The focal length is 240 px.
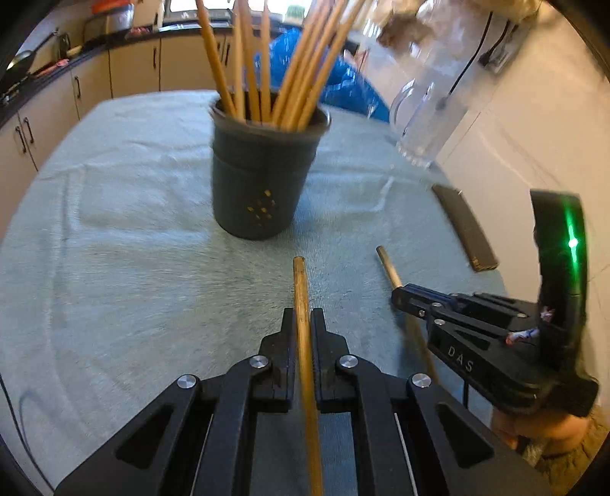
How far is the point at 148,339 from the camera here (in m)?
0.127

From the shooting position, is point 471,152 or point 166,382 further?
point 471,152

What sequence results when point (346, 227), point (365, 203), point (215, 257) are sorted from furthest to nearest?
point (365, 203) → point (346, 227) → point (215, 257)

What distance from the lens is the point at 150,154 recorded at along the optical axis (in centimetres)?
21.3

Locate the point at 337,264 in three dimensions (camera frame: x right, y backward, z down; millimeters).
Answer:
(30, -205, 9)

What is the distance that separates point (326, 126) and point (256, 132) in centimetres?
5.1

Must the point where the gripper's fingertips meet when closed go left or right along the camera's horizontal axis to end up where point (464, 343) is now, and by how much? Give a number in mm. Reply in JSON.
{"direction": "right", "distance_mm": 82}

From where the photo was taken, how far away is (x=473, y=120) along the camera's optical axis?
15.54 inches

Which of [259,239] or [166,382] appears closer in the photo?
[166,382]

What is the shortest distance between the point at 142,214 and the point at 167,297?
8.5 cm

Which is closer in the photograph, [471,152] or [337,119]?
[337,119]

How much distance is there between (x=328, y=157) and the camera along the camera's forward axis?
29.1 centimetres

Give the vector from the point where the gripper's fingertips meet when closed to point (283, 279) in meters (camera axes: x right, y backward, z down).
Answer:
(-0.016, -0.052, -0.015)

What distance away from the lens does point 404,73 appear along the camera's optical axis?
23.80 inches

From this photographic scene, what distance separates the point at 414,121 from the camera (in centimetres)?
33.3

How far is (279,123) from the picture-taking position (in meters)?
0.156

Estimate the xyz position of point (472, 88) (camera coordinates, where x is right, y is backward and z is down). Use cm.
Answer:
(43.0, -36.6, -42.4)

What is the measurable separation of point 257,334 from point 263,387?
0.086 meters

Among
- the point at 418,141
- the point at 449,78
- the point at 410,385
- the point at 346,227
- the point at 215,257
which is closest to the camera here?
the point at 410,385

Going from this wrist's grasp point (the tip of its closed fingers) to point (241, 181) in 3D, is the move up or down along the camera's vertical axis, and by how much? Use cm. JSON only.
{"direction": "up", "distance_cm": 8.3}

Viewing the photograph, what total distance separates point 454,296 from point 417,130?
1.048 ft

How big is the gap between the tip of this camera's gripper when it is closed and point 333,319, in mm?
54

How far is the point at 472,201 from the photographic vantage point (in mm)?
445

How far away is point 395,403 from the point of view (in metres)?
0.064

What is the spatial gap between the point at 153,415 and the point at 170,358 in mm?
93

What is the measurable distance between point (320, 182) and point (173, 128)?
8.47 inches

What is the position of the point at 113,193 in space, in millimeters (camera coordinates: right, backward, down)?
(-192, -173, -62)
